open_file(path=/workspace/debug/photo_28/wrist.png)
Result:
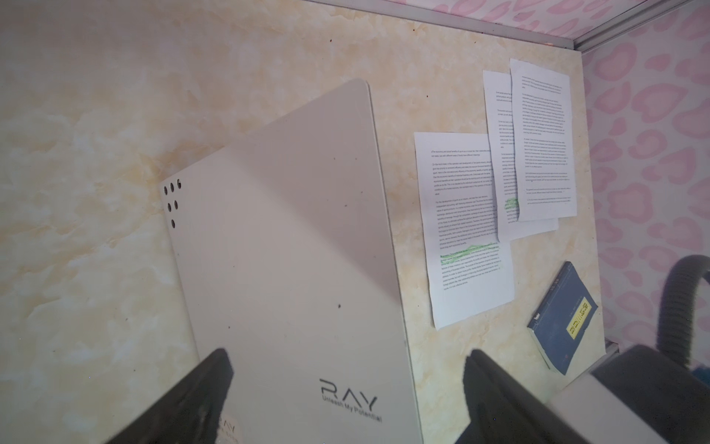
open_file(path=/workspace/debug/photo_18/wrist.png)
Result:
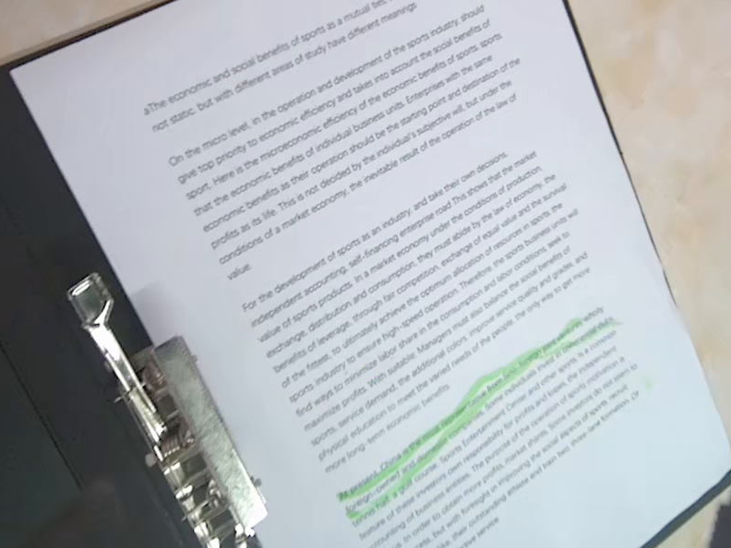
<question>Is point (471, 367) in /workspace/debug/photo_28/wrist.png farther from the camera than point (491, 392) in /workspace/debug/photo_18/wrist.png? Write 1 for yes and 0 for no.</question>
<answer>0</answer>
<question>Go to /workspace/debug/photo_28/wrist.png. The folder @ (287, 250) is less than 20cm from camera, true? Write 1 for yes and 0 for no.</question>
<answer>1</answer>
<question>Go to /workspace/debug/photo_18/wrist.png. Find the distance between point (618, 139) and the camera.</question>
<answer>27.8cm</answer>
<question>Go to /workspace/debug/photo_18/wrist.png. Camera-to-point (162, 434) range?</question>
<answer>24.2cm</answer>
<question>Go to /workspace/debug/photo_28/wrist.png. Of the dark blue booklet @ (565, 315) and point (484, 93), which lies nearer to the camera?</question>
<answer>point (484, 93)</answer>
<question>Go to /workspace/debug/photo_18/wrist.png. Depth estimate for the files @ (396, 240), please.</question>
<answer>25.7cm</answer>
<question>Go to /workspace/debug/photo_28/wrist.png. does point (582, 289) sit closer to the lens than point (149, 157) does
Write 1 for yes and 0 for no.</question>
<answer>0</answer>
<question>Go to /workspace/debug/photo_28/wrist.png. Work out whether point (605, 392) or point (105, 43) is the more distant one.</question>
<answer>point (105, 43)</answer>
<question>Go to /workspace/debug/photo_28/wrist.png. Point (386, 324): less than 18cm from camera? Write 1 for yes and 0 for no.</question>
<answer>1</answer>
